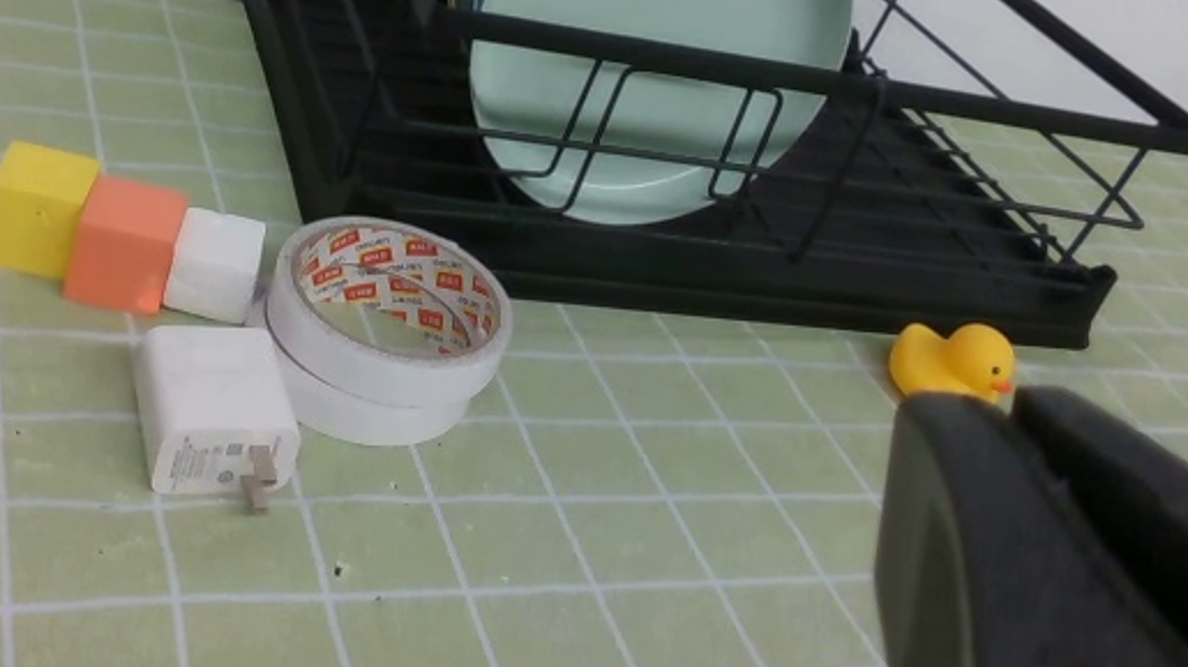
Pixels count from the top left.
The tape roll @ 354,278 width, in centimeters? I'd put it at 8.9 cm.
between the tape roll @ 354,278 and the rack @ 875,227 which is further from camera I'd go with the rack.
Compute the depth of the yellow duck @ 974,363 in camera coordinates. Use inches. That's 24.3 in.
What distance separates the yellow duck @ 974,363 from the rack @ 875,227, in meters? 0.141 m
